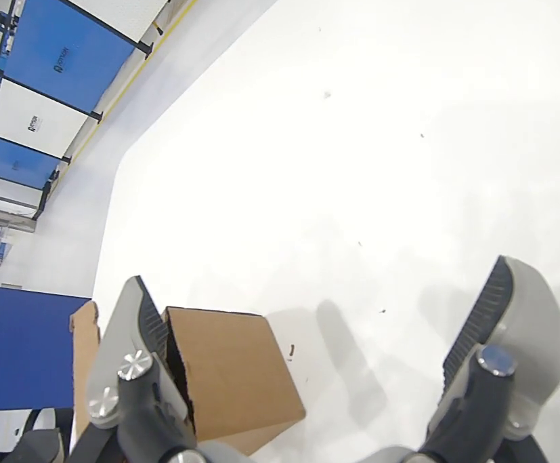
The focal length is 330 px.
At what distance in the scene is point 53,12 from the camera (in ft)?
10.034

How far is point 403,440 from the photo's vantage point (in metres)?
0.157

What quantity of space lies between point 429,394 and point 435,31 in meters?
0.228

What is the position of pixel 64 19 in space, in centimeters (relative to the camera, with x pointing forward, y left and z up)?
(314.1, 197.2, 195.8)

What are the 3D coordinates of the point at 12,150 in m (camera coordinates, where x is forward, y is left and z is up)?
(4.406, 3.480, 1.061)

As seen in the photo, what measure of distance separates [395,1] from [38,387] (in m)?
1.413

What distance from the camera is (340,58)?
0.281 metres

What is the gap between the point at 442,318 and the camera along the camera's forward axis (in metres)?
0.163

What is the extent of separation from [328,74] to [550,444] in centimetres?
28.6

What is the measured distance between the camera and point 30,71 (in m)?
3.576

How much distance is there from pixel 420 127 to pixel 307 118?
0.108m

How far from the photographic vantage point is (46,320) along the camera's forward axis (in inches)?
46.35

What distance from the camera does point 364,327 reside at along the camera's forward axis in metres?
0.193

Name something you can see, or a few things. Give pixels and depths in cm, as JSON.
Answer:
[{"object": "carton", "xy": [235, 370], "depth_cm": 19.3}]

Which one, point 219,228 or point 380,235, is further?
point 219,228

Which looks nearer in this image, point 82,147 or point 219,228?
point 219,228

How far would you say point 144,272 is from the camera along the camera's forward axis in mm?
443

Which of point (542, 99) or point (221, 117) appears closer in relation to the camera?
point (542, 99)
